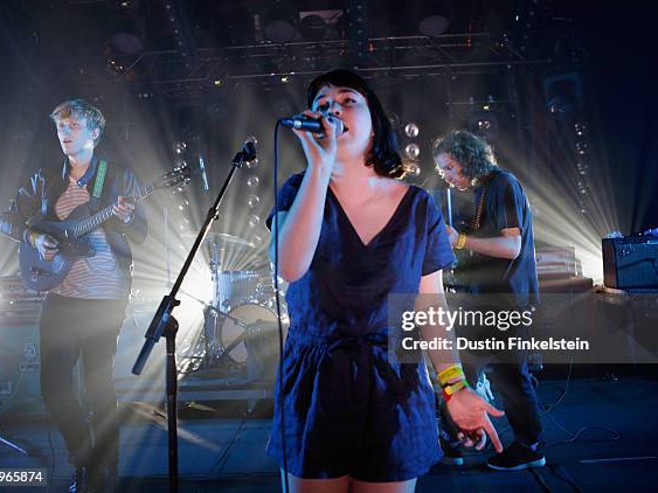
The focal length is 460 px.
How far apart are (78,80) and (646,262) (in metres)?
8.30

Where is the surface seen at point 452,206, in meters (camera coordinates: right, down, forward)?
(1.02, -0.33, 3.81)

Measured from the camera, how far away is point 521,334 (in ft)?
9.87

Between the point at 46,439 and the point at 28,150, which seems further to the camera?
the point at 28,150

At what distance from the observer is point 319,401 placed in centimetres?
117

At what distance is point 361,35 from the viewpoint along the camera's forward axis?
674cm

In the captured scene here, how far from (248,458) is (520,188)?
2783 millimetres

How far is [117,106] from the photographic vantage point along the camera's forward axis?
25.4 ft

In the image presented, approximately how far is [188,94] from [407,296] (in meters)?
7.73

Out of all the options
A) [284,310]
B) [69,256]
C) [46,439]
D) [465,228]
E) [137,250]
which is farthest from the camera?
[137,250]

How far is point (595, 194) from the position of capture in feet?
23.7

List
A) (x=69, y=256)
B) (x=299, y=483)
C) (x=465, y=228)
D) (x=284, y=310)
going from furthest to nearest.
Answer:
(x=284, y=310), (x=465, y=228), (x=69, y=256), (x=299, y=483)

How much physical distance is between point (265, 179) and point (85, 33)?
12.4 feet

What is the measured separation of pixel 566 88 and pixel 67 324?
7.34 meters

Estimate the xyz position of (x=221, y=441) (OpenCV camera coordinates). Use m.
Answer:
(-0.91, 1.65, 3.90)

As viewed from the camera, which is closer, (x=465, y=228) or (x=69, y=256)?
(x=69, y=256)

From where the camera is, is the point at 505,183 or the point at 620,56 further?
the point at 620,56

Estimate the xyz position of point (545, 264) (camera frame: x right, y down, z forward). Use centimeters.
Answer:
(275, 23, 588)

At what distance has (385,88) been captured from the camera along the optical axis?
806 centimetres

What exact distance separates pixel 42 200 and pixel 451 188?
10.0ft

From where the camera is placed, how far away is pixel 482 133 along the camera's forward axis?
7.71 metres

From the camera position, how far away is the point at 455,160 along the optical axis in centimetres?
320

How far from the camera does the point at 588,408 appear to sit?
4.51 meters
